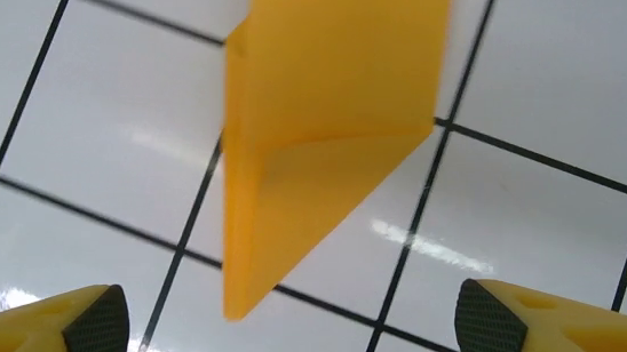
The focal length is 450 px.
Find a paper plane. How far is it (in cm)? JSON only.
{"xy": [330, 90], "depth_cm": 20.0}
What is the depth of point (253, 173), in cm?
19.7
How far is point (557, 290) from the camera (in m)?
0.209
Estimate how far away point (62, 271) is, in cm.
21.5
